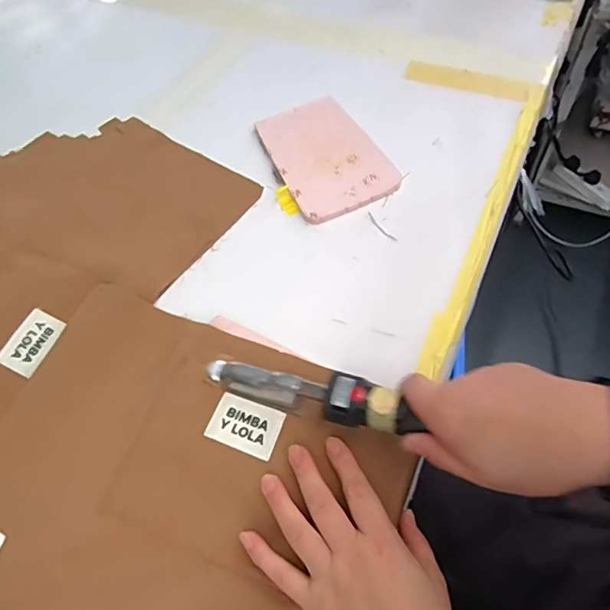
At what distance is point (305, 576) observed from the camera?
0.339 meters

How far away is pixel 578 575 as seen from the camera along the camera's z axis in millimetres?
409

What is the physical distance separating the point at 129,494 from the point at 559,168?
1297mm

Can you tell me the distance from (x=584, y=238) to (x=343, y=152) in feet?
3.327

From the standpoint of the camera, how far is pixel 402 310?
461mm

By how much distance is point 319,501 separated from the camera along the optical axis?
0.359 metres

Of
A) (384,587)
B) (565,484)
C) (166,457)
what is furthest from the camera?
(166,457)

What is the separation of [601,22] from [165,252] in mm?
908

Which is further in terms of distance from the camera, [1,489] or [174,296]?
[174,296]

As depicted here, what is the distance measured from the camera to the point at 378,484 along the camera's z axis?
0.379 m

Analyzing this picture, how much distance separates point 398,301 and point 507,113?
0.303 meters

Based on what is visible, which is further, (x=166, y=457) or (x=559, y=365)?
(x=559, y=365)

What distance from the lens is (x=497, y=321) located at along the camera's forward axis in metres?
1.307

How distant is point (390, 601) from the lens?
0.312m

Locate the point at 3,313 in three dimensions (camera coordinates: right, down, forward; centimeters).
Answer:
(-29.5, 0.8, 48.1)

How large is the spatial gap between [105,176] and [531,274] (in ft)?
3.666

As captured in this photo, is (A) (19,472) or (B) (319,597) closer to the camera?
(B) (319,597)

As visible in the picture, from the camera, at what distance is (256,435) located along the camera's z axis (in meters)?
0.406

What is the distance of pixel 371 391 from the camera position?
14.11 inches

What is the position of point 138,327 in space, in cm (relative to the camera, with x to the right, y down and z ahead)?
(-16.0, 2.2, 47.3)

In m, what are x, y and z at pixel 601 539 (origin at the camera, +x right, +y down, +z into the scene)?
(0.265, 0.209, 0.439)

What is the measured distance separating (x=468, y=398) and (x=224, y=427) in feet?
0.658

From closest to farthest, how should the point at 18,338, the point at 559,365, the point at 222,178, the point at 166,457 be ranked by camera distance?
the point at 166,457
the point at 18,338
the point at 222,178
the point at 559,365
